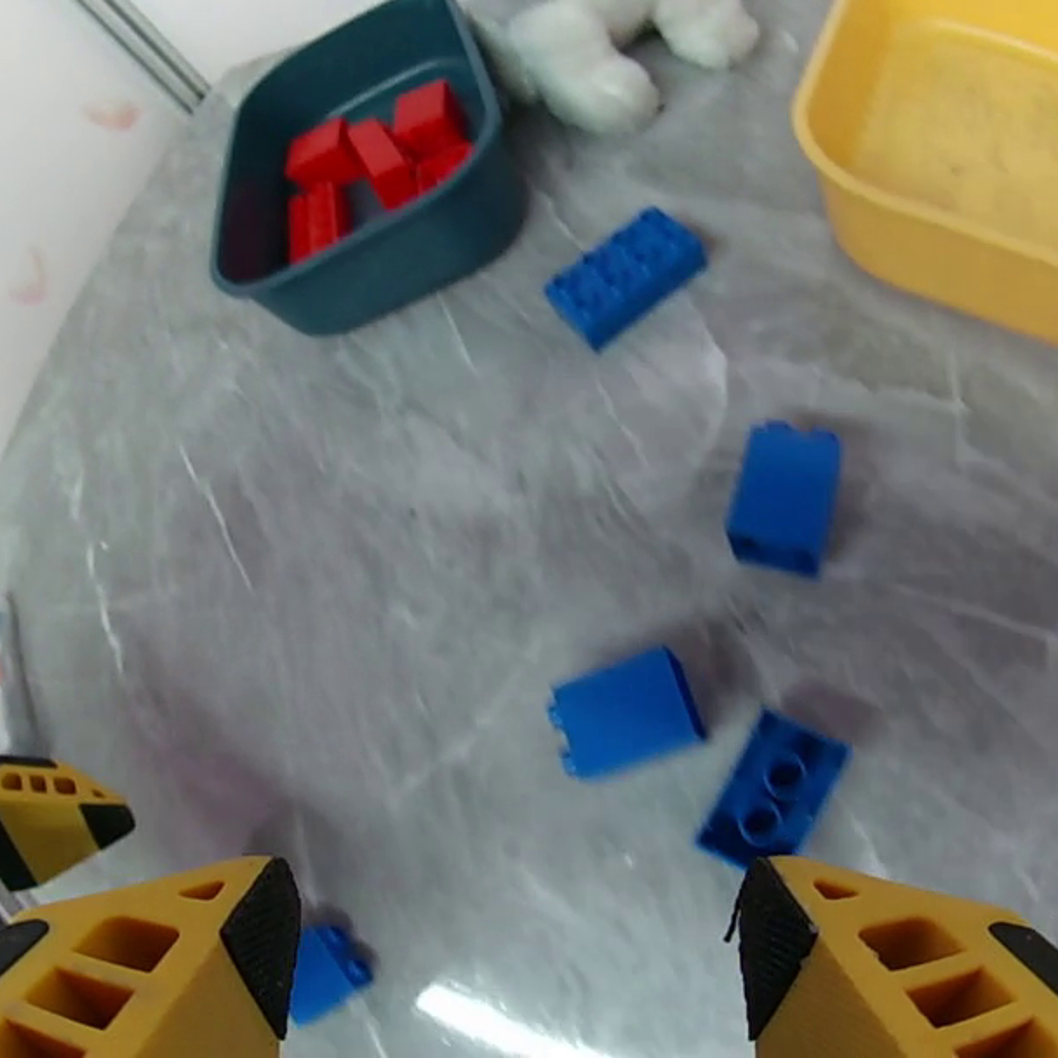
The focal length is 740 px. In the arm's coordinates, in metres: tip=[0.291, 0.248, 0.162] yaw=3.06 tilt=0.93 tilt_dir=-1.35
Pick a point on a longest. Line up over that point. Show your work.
Longest: pixel (627, 275)
Where the gripper would land: (697, 846)
Gap right in the picture ≈ -0.003 m
Gap up in the picture ≈ 0.217 m
Picture right, in the arm's axes = (cos(yaw), sin(yaw)) = (cos(3.06), sin(3.06)) = (-0.997, 0.082)
Picture up, in the arm's axes = (-sin(yaw), cos(yaw)) = (-0.082, -0.997)
Move = gap right × picture right + gap up × picture up = -0.003 × (-0.997, 0.082) + 0.217 × (-0.082, -0.997) = (-0.015, -0.217) m
Target = tip + move = (0.291, 0.248) + (-0.015, -0.217) = (0.276, 0.031) m
Distance to move = √((-0.015)² + (-0.217)²) = 0.218 m
Lined up before moving (within 0.02 m)? 0.218 ≥ 0.02, so no
